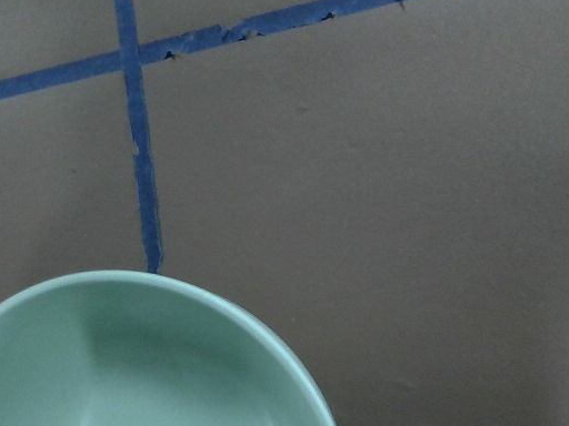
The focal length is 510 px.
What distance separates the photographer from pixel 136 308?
0.18 m

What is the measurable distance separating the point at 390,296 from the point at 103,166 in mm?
150

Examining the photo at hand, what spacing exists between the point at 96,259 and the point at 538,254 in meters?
0.20

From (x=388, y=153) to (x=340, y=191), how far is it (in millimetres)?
26

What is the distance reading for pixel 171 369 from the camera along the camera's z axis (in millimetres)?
193

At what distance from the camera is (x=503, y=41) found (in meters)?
0.21

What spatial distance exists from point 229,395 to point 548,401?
0.406 ft

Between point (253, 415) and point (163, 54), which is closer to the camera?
point (253, 415)

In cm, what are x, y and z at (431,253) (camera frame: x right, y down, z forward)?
(6.1, 1.7, 21.1)

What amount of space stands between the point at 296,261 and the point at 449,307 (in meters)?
0.07

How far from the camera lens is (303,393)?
183mm

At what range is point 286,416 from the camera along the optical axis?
18.6 cm

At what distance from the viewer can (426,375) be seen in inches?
8.24

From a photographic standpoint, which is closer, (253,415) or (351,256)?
(253,415)

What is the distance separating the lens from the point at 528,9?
20.6 cm

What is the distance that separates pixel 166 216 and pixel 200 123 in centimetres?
4.7

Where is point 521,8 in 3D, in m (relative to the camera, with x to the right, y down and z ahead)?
(0.096, -0.083, 0.207)

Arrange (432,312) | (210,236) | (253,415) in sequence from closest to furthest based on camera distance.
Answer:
1. (253,415)
2. (432,312)
3. (210,236)

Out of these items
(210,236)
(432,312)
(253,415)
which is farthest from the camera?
(210,236)

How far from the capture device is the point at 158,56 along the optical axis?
0.25 m

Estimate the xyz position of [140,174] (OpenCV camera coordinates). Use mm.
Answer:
(-69, -18, 248)

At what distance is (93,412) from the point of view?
0.640 ft

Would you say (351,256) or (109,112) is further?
(109,112)
